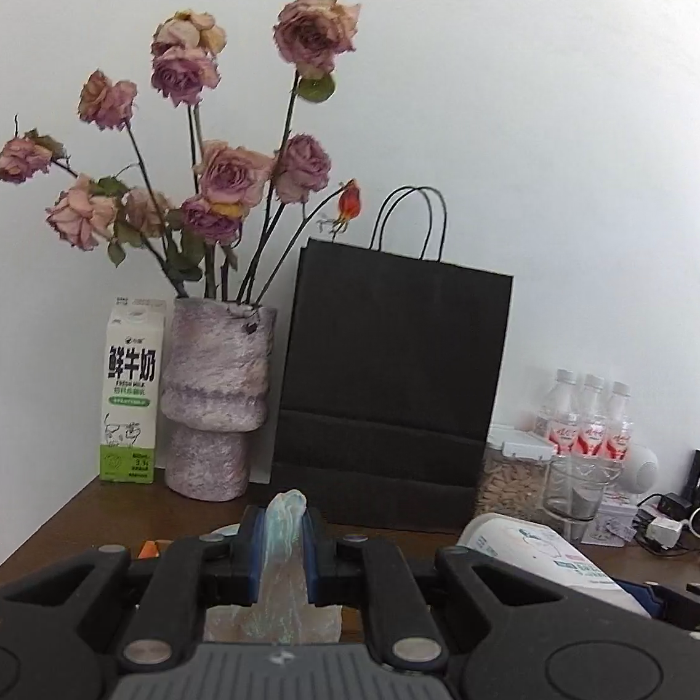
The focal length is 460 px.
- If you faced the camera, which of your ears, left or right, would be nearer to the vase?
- right
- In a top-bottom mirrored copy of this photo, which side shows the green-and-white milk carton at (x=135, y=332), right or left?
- left
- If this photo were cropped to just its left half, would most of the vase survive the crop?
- yes
